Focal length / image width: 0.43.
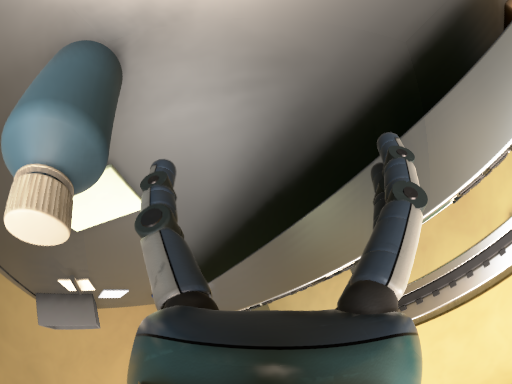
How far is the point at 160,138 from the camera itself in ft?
0.688

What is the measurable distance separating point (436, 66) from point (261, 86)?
299 mm

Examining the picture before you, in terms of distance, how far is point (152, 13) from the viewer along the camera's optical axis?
10.8 cm

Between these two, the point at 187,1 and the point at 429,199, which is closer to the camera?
the point at 187,1

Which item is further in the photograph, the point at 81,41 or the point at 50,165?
the point at 81,41

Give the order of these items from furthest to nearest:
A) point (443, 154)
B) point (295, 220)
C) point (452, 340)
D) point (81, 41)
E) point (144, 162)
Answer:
point (452, 340) → point (295, 220) → point (144, 162) → point (443, 154) → point (81, 41)

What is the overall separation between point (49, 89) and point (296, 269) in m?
0.333

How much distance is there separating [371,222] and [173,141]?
239 mm

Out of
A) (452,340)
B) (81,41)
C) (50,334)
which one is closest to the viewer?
(81,41)

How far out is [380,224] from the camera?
61 mm

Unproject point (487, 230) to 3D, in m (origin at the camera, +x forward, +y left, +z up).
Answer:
(0.844, -1.482, -0.246)

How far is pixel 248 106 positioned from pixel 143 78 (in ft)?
0.355

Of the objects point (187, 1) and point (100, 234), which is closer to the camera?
point (187, 1)

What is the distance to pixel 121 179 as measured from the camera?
22.5 cm

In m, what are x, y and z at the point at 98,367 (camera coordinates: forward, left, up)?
(1.181, 1.420, -1.582)

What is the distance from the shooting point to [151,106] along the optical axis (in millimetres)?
175

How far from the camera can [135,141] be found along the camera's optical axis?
19.9 cm

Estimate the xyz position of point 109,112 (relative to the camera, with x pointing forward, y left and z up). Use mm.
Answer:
(101, 83, 45)

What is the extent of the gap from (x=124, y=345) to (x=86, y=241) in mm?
2017

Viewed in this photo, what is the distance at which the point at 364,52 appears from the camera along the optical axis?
0.625 feet

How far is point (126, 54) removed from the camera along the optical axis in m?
0.125

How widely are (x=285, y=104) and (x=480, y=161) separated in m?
0.220

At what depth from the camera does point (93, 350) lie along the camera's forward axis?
125.8 cm
